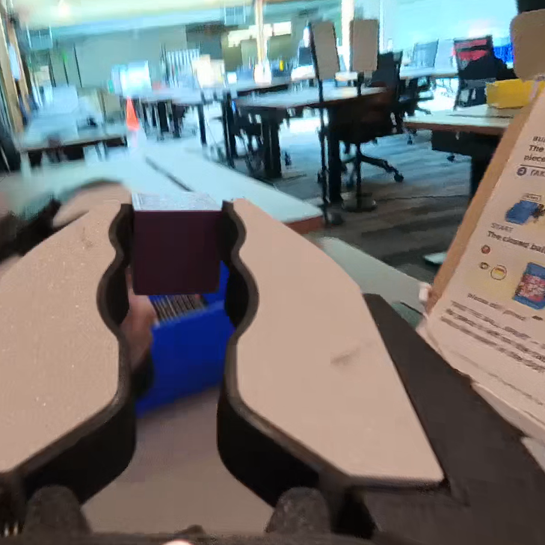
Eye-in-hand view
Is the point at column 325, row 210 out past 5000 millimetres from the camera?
No.
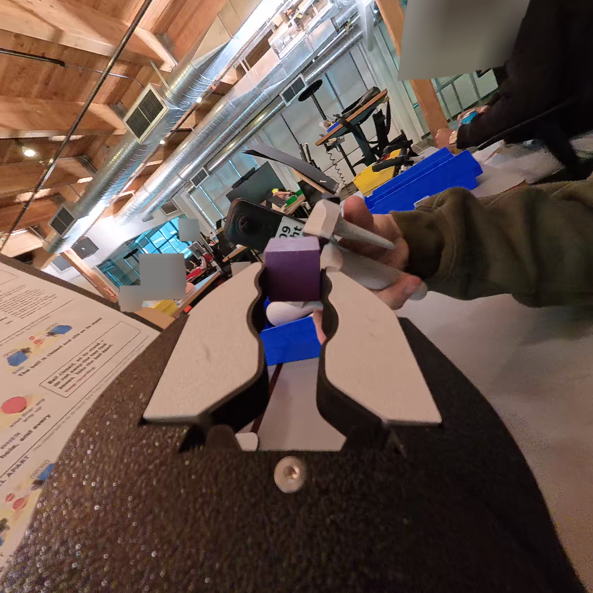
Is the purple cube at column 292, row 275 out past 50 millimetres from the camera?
Yes.
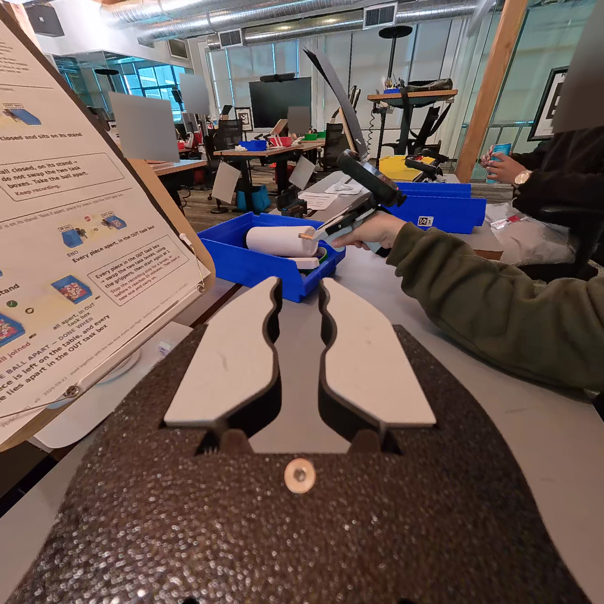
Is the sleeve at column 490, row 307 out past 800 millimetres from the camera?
No.
